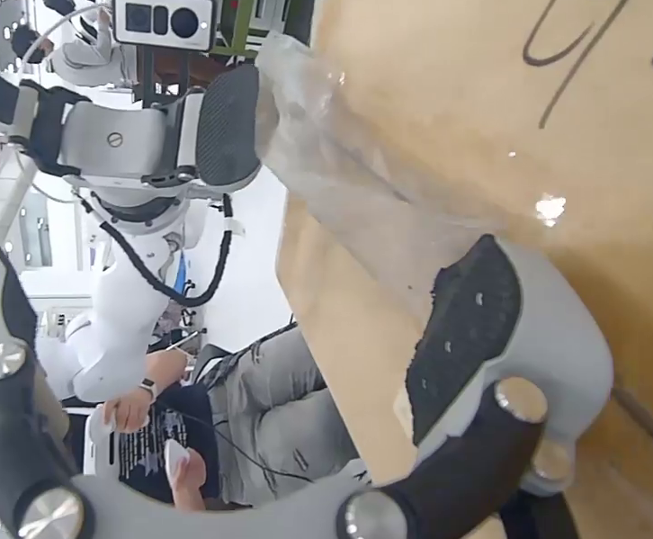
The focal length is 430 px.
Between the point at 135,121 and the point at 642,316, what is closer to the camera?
the point at 642,316

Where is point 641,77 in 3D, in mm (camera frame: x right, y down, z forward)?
(61, -37, 89)

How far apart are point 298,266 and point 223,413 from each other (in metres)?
0.91

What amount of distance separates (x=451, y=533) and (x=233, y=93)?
0.612 feet

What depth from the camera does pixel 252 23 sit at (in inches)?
69.41

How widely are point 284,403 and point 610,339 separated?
1.00m

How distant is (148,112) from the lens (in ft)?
0.70

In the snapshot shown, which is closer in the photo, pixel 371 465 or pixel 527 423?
pixel 527 423

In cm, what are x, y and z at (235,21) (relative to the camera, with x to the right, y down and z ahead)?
(-35.6, -97.8, 158.3)

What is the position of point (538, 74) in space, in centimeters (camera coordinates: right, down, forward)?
(5.0, -4.6, 10.9)

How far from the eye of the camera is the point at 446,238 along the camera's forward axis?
4.97 inches

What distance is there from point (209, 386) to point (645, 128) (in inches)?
44.28

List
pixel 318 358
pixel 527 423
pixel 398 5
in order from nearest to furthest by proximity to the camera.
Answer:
pixel 527 423
pixel 398 5
pixel 318 358

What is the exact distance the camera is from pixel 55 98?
19.7 cm

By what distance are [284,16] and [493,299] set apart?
2.04 m

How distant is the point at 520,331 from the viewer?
0.08 meters

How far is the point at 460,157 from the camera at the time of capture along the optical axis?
0.13 m

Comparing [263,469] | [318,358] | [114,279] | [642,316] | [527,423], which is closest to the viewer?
[527,423]

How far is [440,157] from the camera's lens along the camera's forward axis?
140 millimetres

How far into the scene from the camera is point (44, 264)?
530.4cm

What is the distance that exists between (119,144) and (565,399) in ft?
0.72

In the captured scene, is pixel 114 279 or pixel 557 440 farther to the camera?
pixel 114 279

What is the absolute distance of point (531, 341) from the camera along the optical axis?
0.08 m
